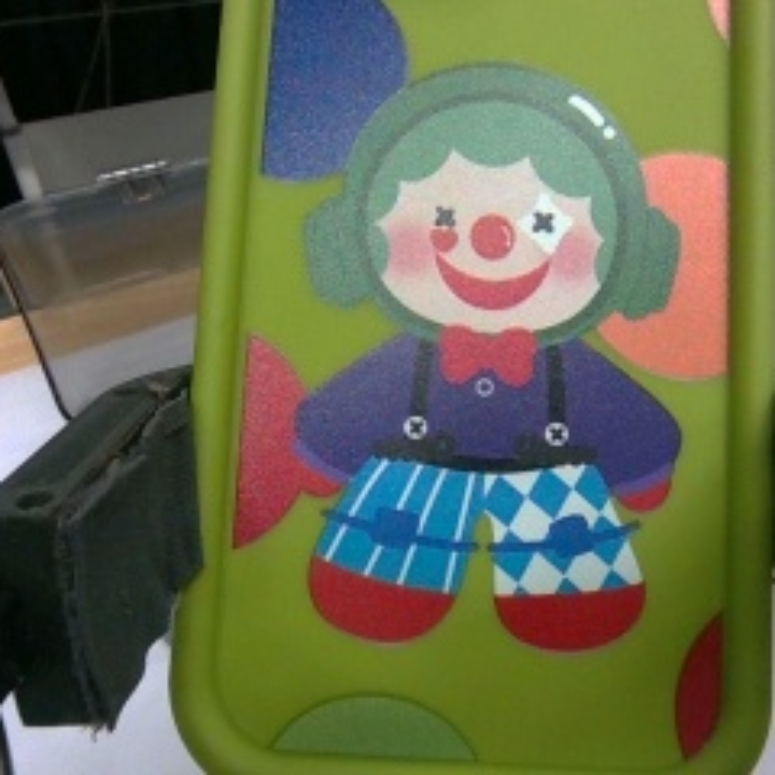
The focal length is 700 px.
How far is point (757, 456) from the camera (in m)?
0.082
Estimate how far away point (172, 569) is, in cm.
7.8
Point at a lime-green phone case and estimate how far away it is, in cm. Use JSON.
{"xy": [476, 605], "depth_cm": 8.4}
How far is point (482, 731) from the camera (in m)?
0.085
